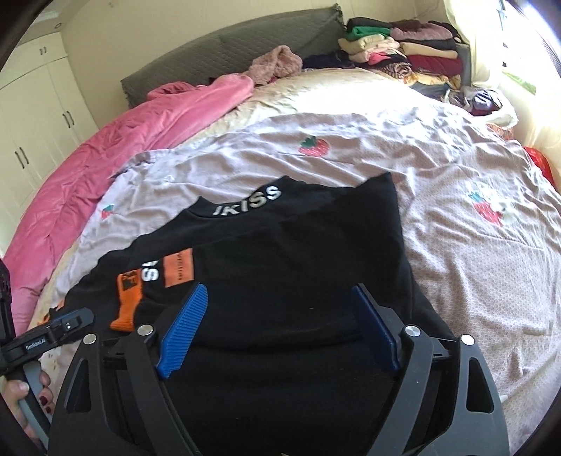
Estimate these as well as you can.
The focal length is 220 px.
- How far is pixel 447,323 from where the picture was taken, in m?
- 0.130m
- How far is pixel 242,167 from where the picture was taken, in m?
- 0.370m
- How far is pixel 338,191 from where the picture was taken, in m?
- 0.264m
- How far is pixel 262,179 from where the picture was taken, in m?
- 0.334m
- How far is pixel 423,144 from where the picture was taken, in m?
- 0.286m
